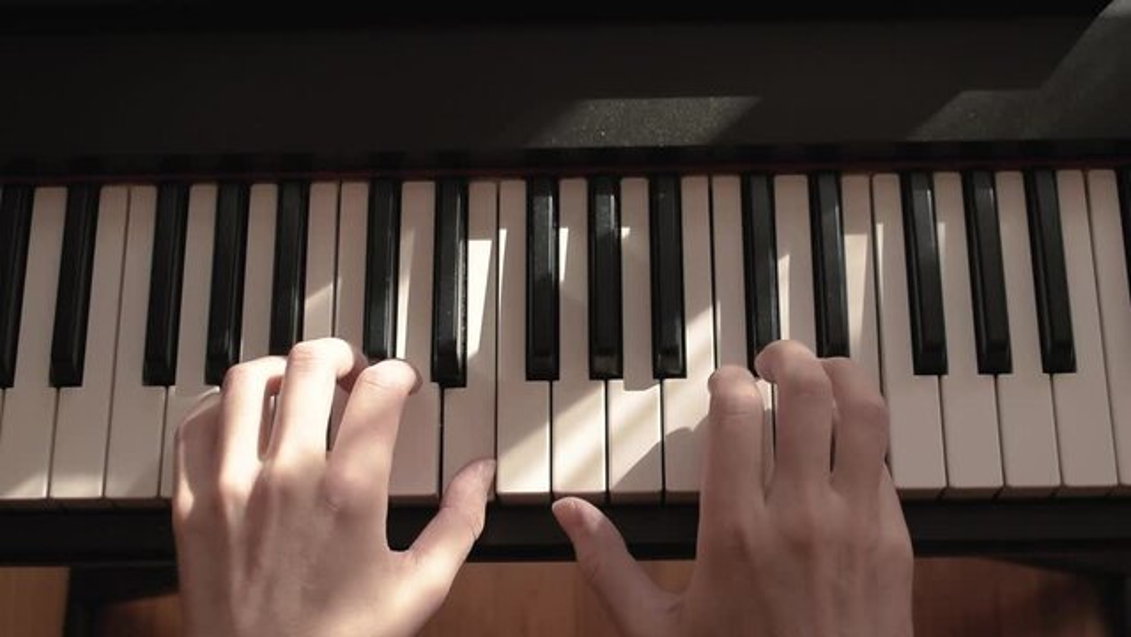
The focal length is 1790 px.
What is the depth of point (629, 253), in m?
0.818
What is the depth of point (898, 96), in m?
0.807
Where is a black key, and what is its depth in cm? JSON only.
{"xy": [450, 285], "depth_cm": 80.9}
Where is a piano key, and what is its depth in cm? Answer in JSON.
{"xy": [898, 358], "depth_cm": 80.2}
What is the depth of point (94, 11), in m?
0.811
